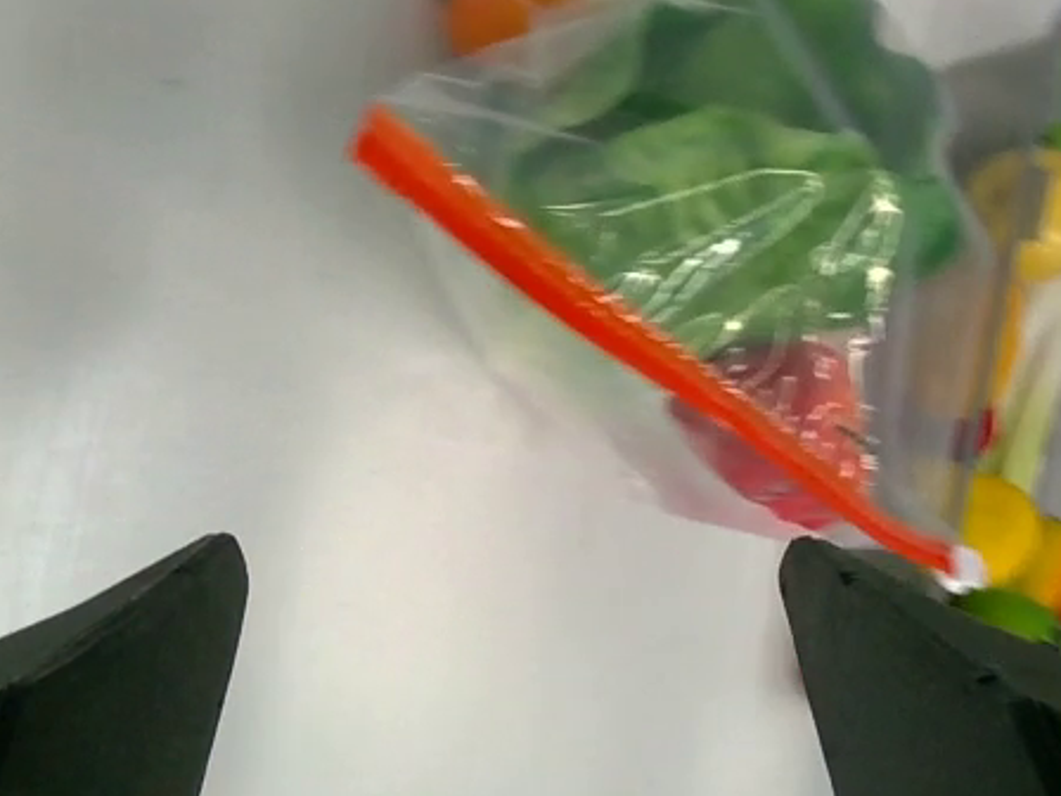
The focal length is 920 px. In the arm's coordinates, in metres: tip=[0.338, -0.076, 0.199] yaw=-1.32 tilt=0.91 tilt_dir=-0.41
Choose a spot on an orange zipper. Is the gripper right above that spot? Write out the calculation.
Orange zipper: pixel (399, 157)
Spot straight below the gripper: (152, 406)
Gap right in the image ≈ 0.002 m
Gap up in the image ≈ 0.065 m
Image right, in the arm's axes = (cos(yaw), sin(yaw)) = (cos(-1.32), sin(-1.32)) = (0.248, -0.969)
Image up, in the arm's axes = (-sin(yaw), cos(yaw)) = (0.969, 0.248)
Move = gap right × image right + gap up × image up = 0.002 × (0.248, -0.969) + 0.065 × (0.969, 0.248) = (0.063, 0.014) m
Target = tip + move = (0.338, -0.076) + (0.063, 0.014) = (0.401, -0.062) m
Distance to move = √(0.063² + 0.014²) = 0.065 m
Lined up (within 0.02 m)? 0.065 ≥ 0.02, so no
